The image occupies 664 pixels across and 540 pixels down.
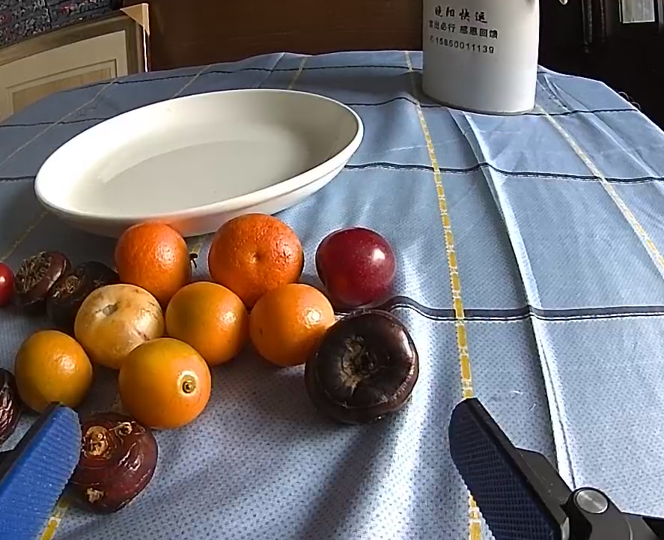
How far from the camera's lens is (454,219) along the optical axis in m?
0.295

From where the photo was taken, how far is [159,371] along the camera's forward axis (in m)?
0.158

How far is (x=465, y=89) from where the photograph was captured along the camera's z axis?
1.521ft

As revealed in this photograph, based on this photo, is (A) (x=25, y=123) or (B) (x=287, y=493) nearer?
(B) (x=287, y=493)

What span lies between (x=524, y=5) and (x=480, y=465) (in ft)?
1.561

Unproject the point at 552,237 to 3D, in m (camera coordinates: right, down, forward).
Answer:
(0.146, -0.021, 0.278)

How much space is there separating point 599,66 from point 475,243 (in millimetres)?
2228

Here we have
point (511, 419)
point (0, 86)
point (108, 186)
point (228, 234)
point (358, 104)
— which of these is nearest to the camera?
point (511, 419)

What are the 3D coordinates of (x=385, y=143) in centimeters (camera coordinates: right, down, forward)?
(4.8, -11.1, 39.5)

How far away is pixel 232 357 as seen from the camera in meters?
0.196

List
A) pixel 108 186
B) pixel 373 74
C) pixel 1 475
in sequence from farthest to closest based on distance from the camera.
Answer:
pixel 373 74, pixel 108 186, pixel 1 475

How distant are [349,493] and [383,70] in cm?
57.9

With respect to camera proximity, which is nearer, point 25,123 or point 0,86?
point 25,123

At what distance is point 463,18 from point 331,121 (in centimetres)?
20.3

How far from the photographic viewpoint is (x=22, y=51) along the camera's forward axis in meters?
1.109

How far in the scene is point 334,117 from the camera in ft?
1.219

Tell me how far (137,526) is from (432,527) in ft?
0.343

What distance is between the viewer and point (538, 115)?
0.471 metres

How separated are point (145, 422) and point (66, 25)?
151.5cm

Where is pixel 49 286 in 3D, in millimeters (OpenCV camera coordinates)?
(-157, 9, 223)

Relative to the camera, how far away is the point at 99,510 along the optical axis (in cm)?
13.5

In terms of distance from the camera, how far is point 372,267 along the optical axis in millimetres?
218

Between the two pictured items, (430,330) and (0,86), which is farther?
(0,86)
